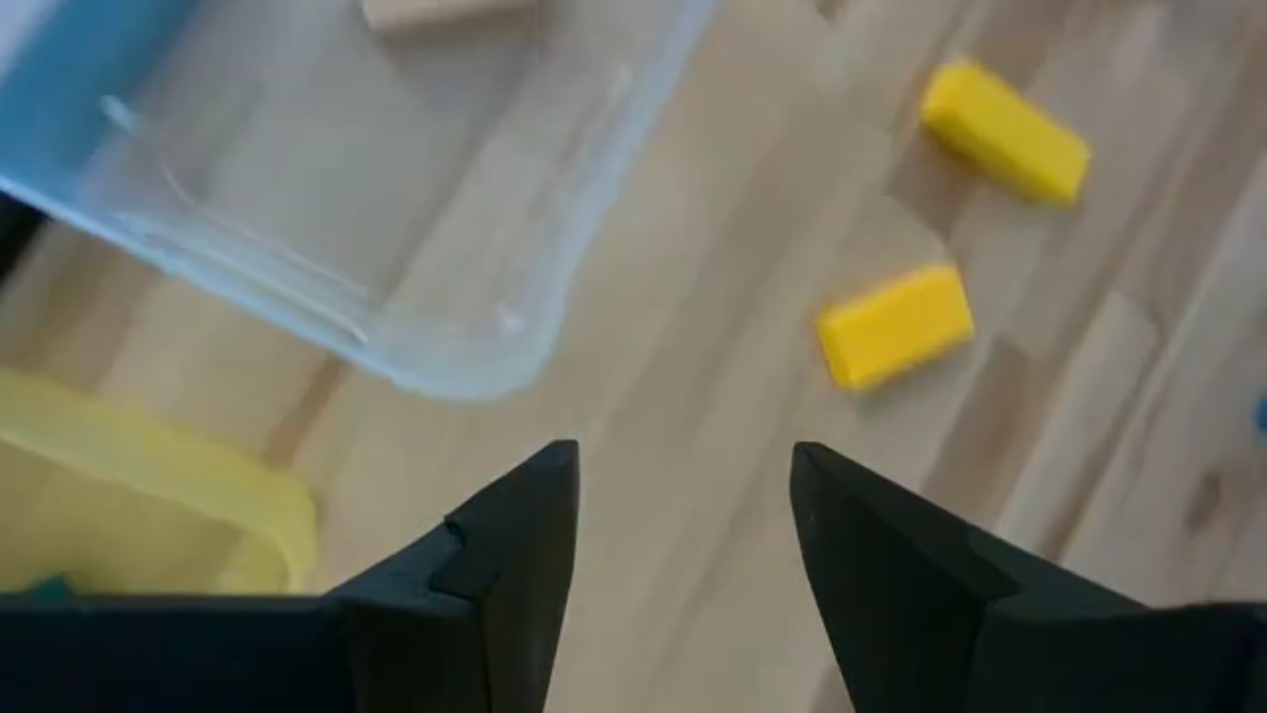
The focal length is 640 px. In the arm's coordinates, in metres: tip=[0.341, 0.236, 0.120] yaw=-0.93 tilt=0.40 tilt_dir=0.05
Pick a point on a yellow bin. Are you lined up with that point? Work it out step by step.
Yellow bin: at (143, 513)
Going straight down, the gripper lands at: (587, 408)
Gap right in the image: about -0.143 m
Gap up in the image: about -0.029 m
Image right, in the arm's axes = (cos(yaw), sin(yaw)) = (cos(-0.93), sin(-0.93)) = (0.598, -0.802)
Image up, in the arm's axes = (-sin(yaw), cos(yaw)) = (0.802, 0.598)
Move = gap right * image right + gap up * image up = -0.143 * (0.598, -0.802) + (-0.029) * (0.802, 0.598) = (-0.109, 0.097) m
New position = tip + move = (0.341, 0.236) + (-0.109, 0.097) = (0.232, 0.333) m
Distance to move = sqrt((-0.109)^2 + 0.097^2) = 0.146 m
Lined up (within 0.02 m)? 0.146 >= 0.02, so no
